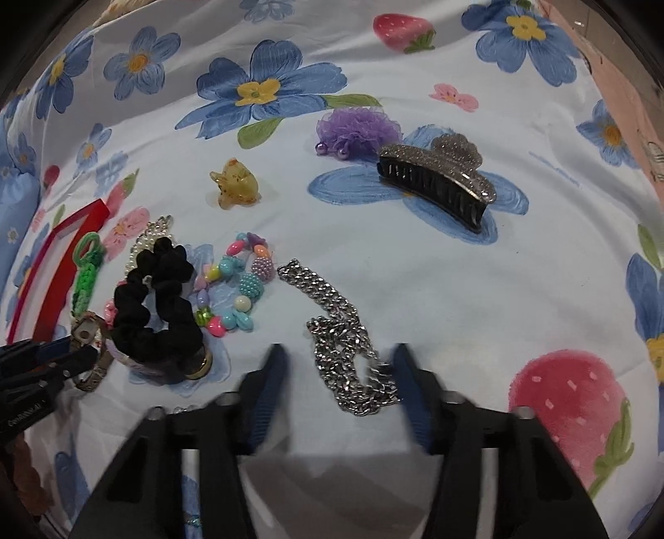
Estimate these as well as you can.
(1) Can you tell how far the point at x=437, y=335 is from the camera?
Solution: approx. 11.8 cm
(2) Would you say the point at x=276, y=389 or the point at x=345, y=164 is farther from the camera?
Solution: the point at x=345, y=164
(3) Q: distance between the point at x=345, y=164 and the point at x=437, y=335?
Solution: approx. 16.2 cm
